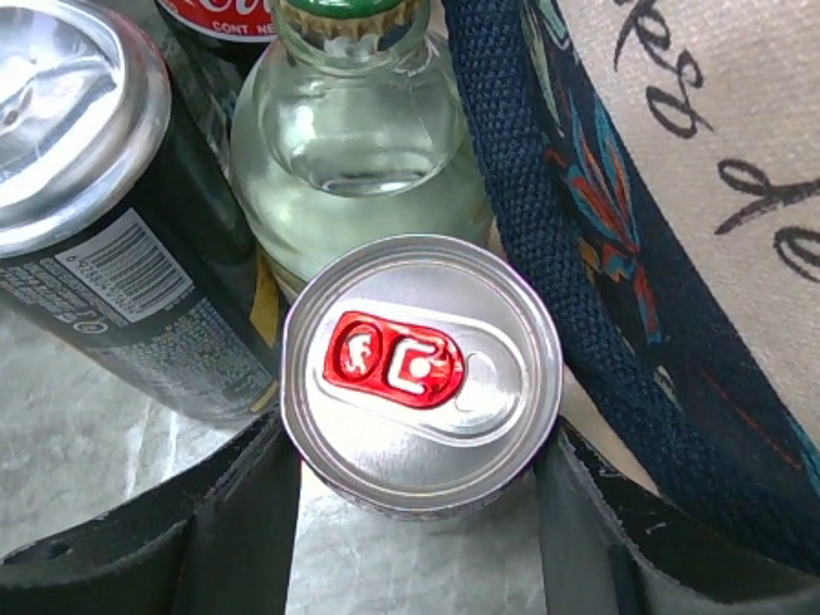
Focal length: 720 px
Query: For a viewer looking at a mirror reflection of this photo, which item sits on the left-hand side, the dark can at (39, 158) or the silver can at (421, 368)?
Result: the silver can
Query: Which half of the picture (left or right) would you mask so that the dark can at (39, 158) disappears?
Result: left
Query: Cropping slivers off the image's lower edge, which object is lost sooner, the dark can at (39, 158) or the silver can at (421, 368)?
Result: the silver can
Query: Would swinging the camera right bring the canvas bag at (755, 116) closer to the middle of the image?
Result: yes
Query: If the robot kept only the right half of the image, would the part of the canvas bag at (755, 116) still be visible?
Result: yes
